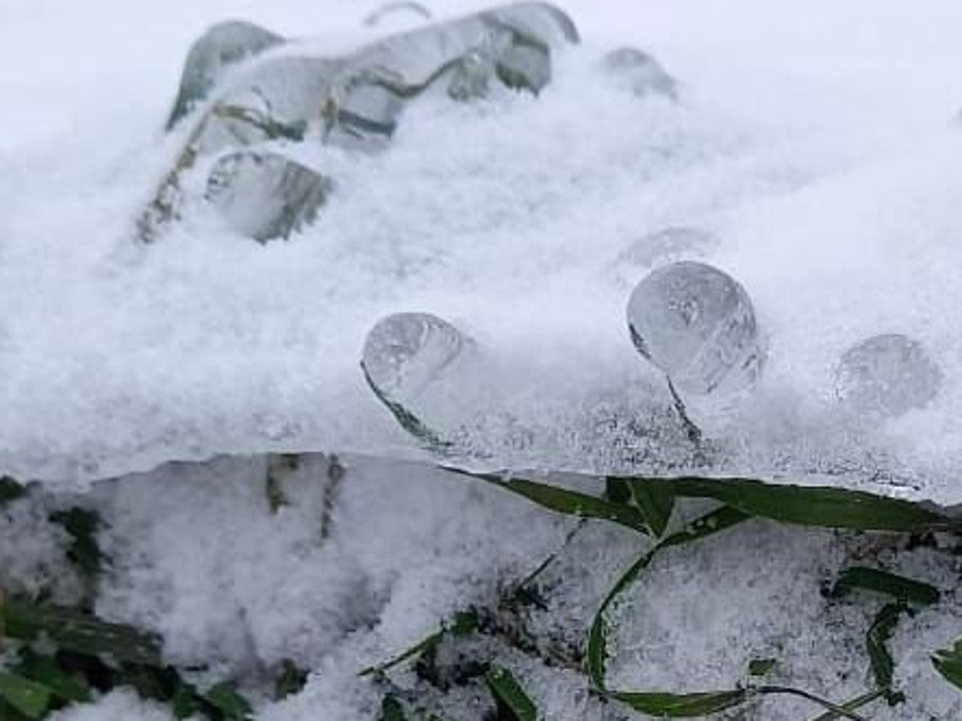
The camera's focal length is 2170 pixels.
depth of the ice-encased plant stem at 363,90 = 369 mm.
